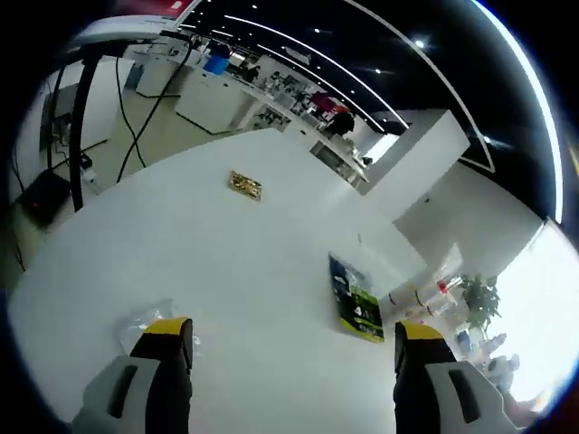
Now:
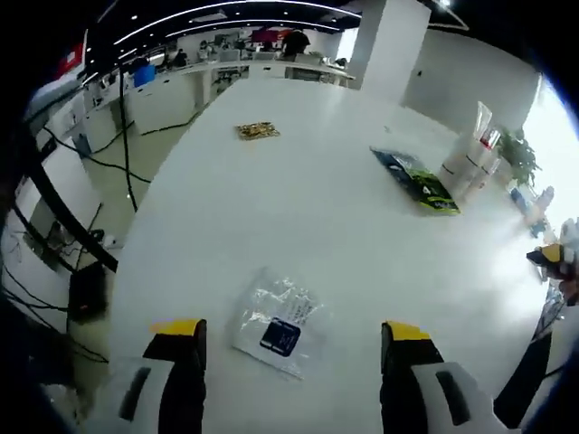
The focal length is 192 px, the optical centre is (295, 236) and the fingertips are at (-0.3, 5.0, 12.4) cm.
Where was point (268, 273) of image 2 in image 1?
[171, 304]
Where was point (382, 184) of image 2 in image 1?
[317, 288]
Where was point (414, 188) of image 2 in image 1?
[346, 305]
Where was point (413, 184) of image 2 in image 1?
[348, 301]
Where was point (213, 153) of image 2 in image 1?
[200, 182]
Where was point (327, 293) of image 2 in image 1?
[211, 349]
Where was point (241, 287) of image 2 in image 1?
[145, 300]
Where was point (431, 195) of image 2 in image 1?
[360, 317]
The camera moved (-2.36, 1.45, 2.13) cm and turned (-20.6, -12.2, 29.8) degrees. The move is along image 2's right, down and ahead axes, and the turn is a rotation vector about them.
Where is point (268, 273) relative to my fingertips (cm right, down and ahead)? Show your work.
Match in image 1: (171, 304)
Lens distortion: too large to triangulate
Depth ≈ 14.5 cm
Right of the camera = (x − centre x) × depth ÷ focal length = (268 − 295) × 14.5 ÷ 192 = -2.0 cm
Down from the camera = (y − centre y) × depth ÷ focal length = (273 − 236) × 14.5 ÷ 192 = 2.8 cm
From the fingertips = (right, down, depth) − fingertips = (-2.0, 2.8, 14.5) − (-0.3, 5.0, 12.4) = (-1.7, -2.2, 2.1) cm
Is that point where the fingertips would close? no
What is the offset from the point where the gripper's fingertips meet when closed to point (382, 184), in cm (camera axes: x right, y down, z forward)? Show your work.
Match in image 1: (317, 288)
Lens distortion: too large to triangulate
Depth ≈ 22.9 cm
Right of the camera ≈ 11.4 cm
Down from the camera ≈ -6.9 cm
From the fingertips = (right, down, depth) − fingertips = (11.4, -6.9, 22.9) − (-0.3, 5.0, 12.4) = (11.7, -11.9, 10.5) cm
Is that point where the fingertips would close? no
